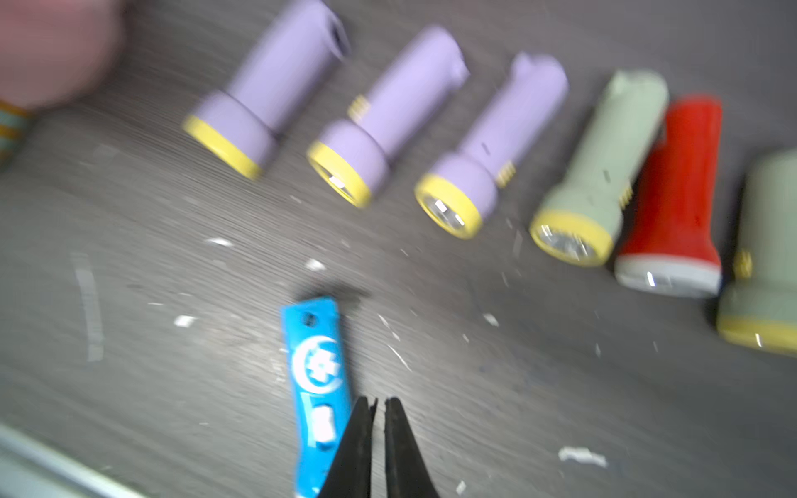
quick check: the purple flashlight @ (458, 189) left or right of the tool tip
right
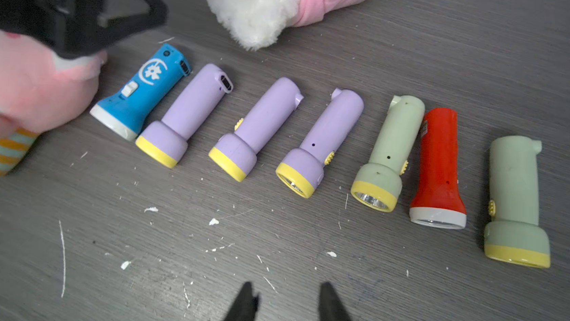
quick check: the purple flashlight @ (237, 147) left or right of the tool tip
left
